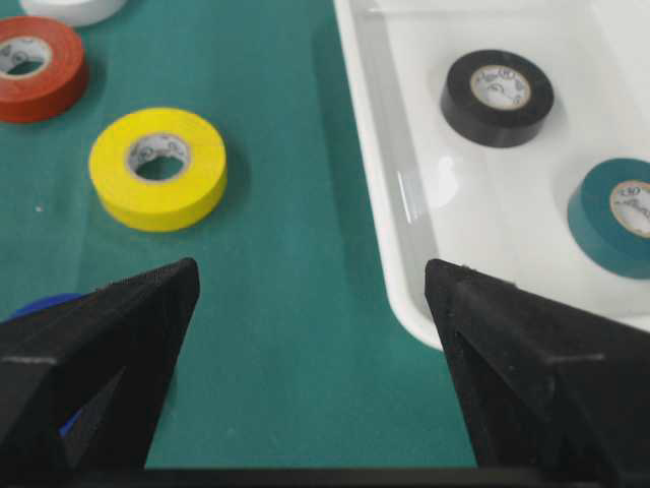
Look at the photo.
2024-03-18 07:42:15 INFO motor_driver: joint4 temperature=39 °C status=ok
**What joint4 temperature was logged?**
39 °C

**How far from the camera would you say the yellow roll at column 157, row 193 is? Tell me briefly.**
Roughly 35.1 cm.

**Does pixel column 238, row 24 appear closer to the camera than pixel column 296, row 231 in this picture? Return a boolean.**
False

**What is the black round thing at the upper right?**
A roll of black tape

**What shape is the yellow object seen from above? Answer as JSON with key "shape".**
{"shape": "ring"}

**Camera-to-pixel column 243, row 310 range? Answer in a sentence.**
That's 34.0 cm.

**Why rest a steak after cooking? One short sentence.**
Resting helps the meat keep its juices when it is cut.

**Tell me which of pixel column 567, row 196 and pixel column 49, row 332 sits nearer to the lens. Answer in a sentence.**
The nearer one is pixel column 49, row 332.

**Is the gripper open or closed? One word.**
Open

